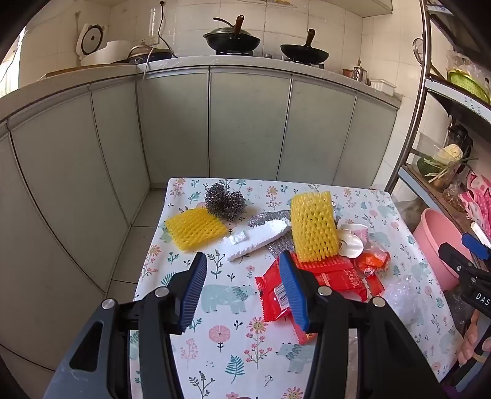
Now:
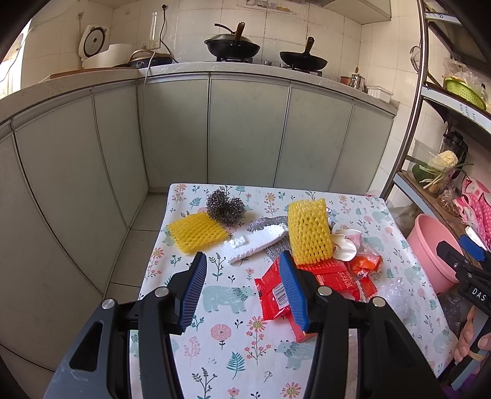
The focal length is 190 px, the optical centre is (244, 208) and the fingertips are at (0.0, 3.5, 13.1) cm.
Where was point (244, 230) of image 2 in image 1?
[245, 225]
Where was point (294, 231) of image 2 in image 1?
[298, 226]
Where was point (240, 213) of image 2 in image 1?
[241, 207]
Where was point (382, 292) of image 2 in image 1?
[390, 291]
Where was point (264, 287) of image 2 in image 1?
[265, 285]
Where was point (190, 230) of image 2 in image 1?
[188, 226]
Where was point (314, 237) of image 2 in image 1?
[319, 233]
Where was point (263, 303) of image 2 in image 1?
[264, 303]
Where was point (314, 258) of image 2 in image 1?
[319, 255]
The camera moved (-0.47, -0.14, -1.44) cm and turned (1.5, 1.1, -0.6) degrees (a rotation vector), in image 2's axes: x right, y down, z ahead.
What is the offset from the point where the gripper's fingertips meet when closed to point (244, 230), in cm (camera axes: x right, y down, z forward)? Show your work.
Same point in image 1: (245, 225)
Lens distortion: small
Without the rotation = (245, 225) rotated by (-1.5, -1.1, 0.6) degrees = (241, 230)
Parallax in x = 241 - 244 = -3 px, too small to triangulate
Depth ≈ 30.8 cm
Right of the camera = (x - centre x) · depth / focal length = (244 - 244) · 30.8 / 190 = 0.0 cm
Down from the camera = (y - centre y) · depth / focal length = (230 - 208) · 30.8 / 190 = 3.6 cm
Offset = (right, down, depth) - fingertips = (0.0, 3.6, 30.8) - (0.0, 3.5, 13.1) = (0.0, 0.1, 17.7) cm
Would closing now pinch that exact spot? no
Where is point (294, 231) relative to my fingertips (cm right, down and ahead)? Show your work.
Same point in image 1: (298, 226)
Lens distortion: small
Without the rotation = (298, 226) rotated by (-1.5, -1.1, 0.6) degrees = (294, 231)
Parallax in x = 294 - 294 = 0 px, too small to triangulate
Depth ≈ 21.8 cm
Right of the camera ≈ 6.0 cm
Down from the camera ≈ 2.7 cm
Offset = (right, down, depth) - fingertips = (6.0, 2.7, 21.8) - (0.0, 3.5, 13.1) = (6.0, -0.8, 8.7) cm
Would closing now pinch that exact spot? no
